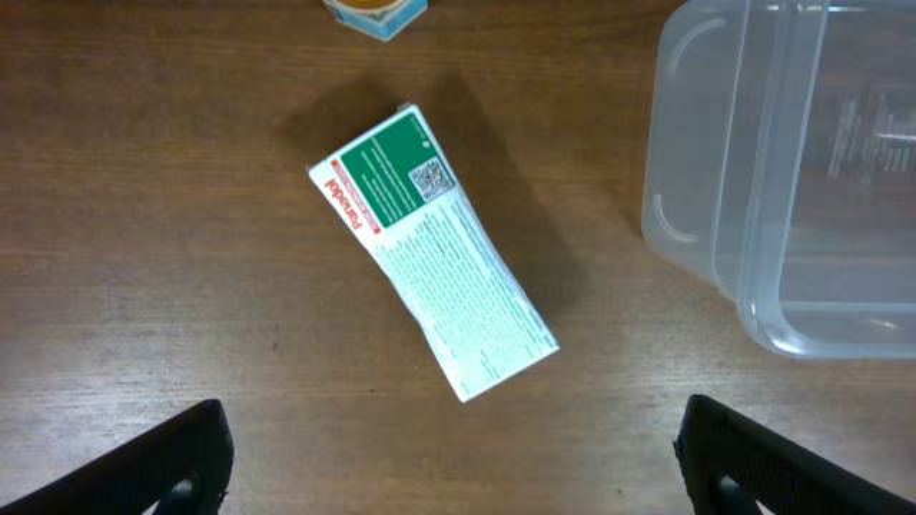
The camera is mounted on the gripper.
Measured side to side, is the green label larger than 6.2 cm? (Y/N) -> N.
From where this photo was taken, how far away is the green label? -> 18.5 cm.
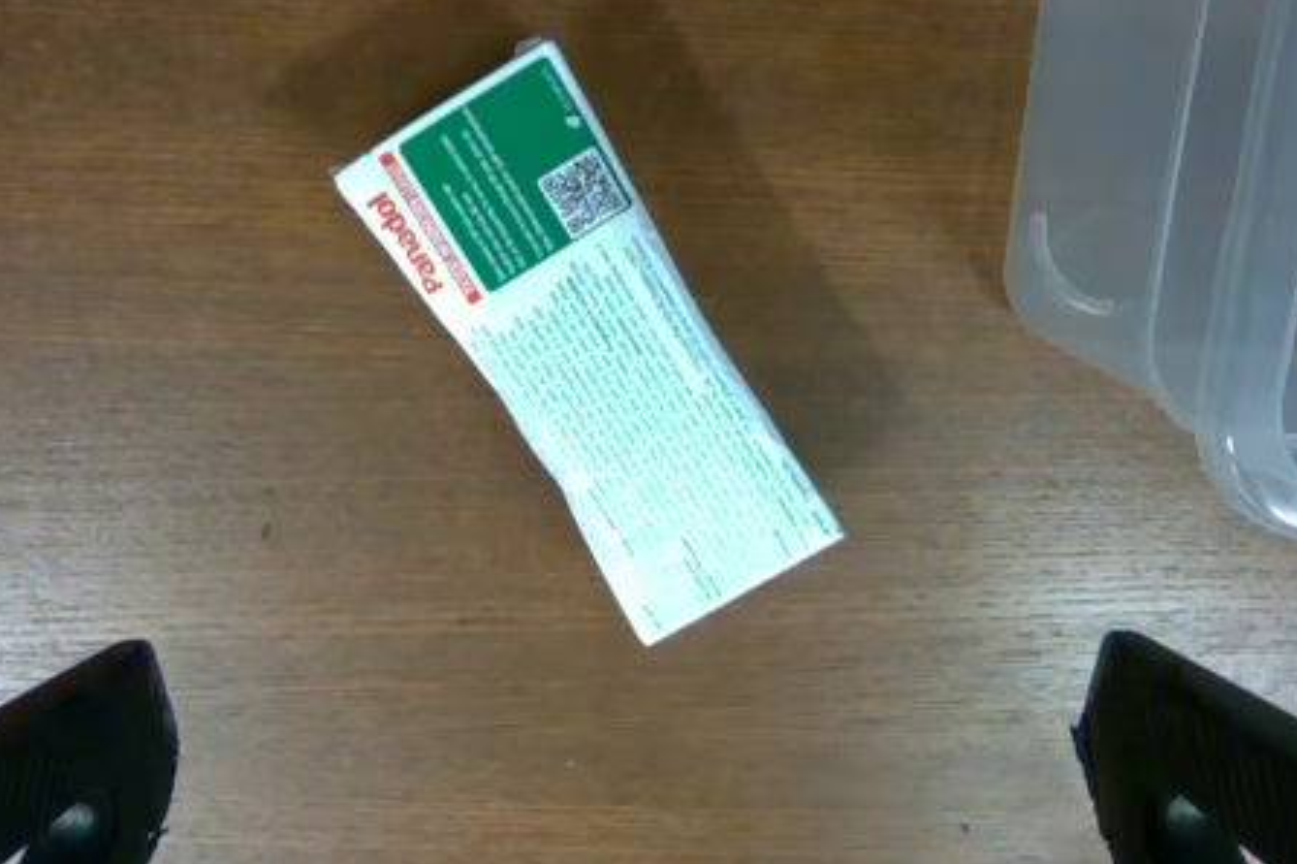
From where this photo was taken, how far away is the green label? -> 18.5 cm.
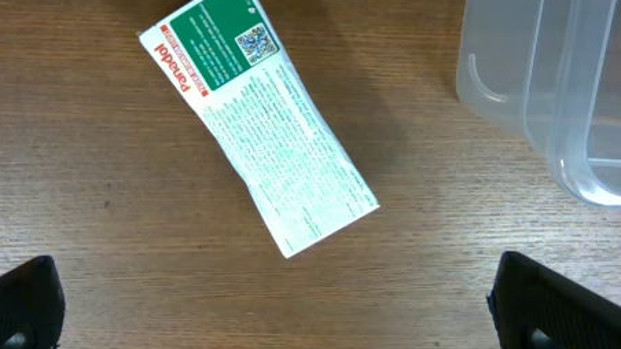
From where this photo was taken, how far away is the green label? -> 18.5 cm.
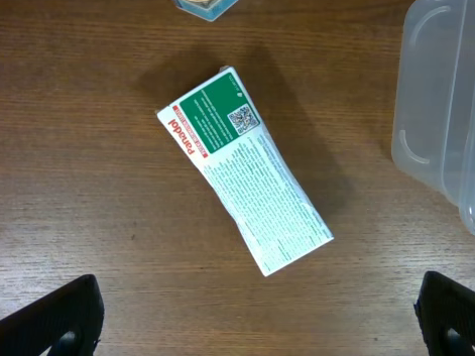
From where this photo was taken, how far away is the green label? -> 18.5 cm.
